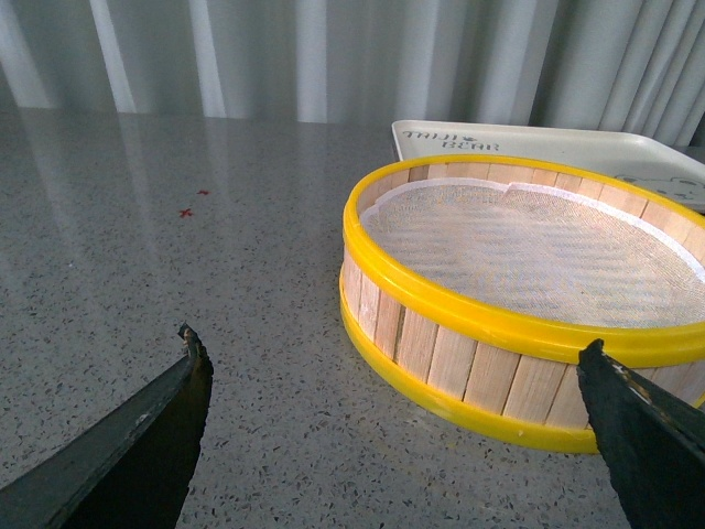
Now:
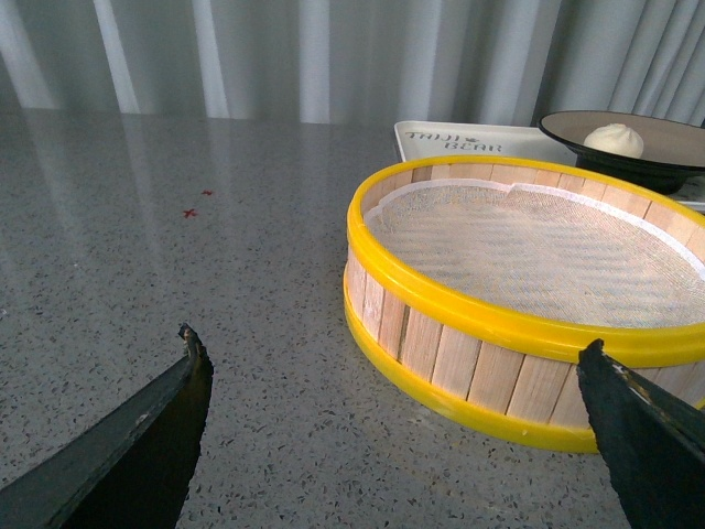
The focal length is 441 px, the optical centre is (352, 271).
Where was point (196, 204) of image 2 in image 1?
[192, 204]
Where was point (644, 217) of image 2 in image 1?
[641, 216]
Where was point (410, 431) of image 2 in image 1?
[406, 432]
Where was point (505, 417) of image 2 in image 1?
[501, 417]
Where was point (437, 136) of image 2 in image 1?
[435, 135]
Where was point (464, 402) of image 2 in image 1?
[460, 403]
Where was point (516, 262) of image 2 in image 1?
[512, 262]
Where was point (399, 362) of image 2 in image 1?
[395, 362]
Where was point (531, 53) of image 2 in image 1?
[528, 52]
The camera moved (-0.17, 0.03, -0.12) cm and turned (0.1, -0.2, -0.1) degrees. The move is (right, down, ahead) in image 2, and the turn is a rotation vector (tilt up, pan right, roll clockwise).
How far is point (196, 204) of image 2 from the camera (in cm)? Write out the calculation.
Same point in image 1: (192, 204)
Lens distortion: small
Without the rotation = (192, 204) rotated by (-0.1, 0.2, 0.1) degrees = (194, 205)
Shift in x = 194 - 196 = -2 px, too small to triangulate
Estimated depth ≈ 41.1 cm
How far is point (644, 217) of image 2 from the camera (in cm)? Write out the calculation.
Same point in image 1: (641, 216)
Lens distortion: small
Without the rotation = (641, 216) rotated by (-0.1, 0.2, 0.1) degrees = (643, 217)
Shift in x = 643 - 644 = -1 px, too small to triangulate
Estimated depth ≈ 30.8 cm
